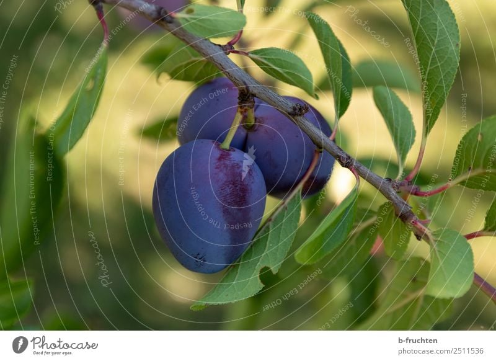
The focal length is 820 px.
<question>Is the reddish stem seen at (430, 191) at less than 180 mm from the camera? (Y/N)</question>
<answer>N</answer>
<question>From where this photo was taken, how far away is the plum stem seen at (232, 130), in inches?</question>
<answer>around 11.6 in</answer>
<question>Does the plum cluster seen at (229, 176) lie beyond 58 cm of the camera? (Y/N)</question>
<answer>N</answer>
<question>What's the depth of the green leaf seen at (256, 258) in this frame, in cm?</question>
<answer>around 30.0 cm</answer>
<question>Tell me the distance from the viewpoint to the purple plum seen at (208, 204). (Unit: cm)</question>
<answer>around 28.1 cm</answer>
